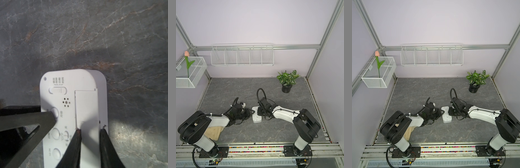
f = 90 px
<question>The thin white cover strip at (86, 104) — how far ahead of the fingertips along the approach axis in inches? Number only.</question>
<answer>0.4</answer>
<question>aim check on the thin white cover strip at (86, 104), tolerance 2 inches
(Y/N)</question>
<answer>Y</answer>
